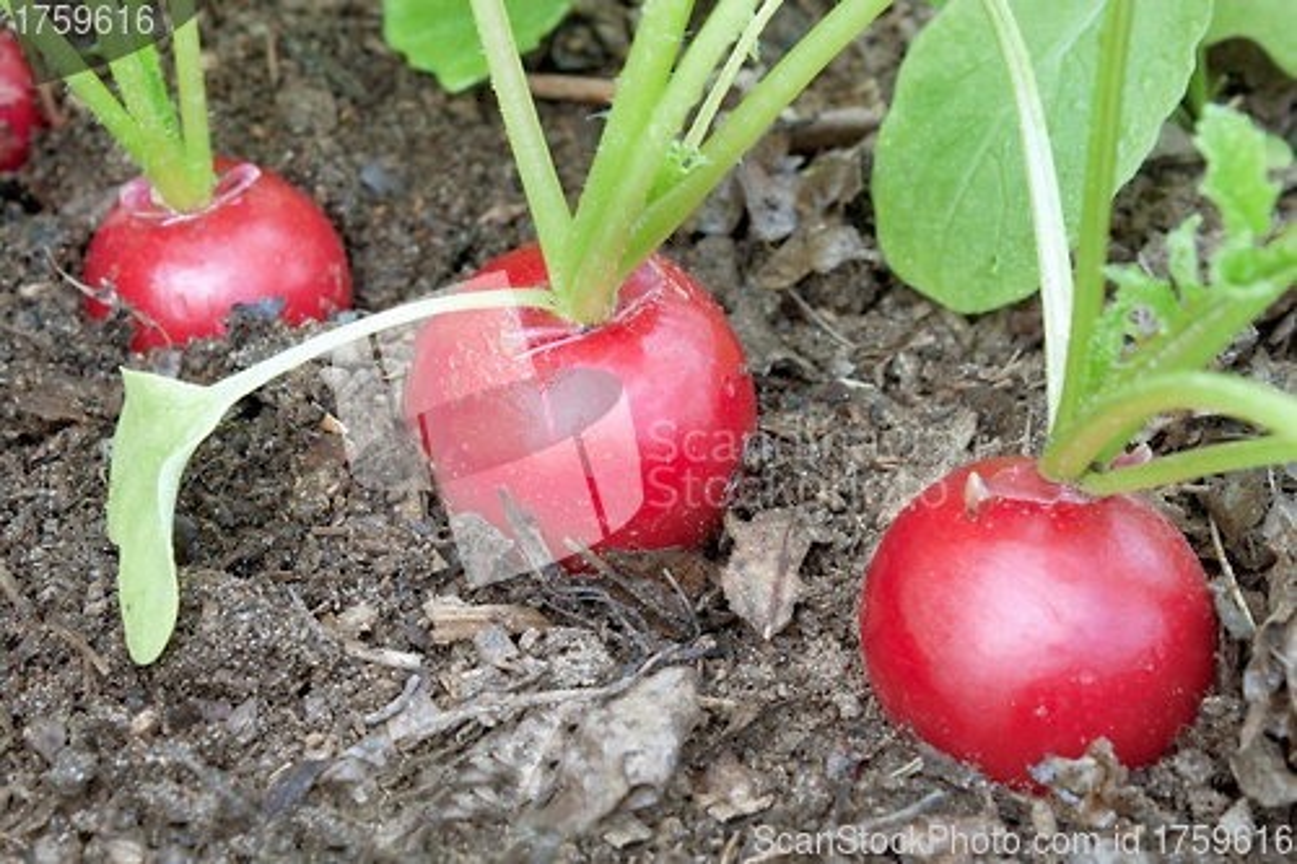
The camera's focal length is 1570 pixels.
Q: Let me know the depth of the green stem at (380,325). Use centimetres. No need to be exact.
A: 12 centimetres
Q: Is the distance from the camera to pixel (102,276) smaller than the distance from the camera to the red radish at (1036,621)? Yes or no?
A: no
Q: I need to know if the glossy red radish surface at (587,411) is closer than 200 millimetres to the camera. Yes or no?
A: yes
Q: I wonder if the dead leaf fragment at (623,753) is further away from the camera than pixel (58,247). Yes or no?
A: no
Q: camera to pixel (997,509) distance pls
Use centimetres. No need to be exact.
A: 12 centimetres
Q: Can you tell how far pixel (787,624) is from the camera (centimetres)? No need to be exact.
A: 14 centimetres
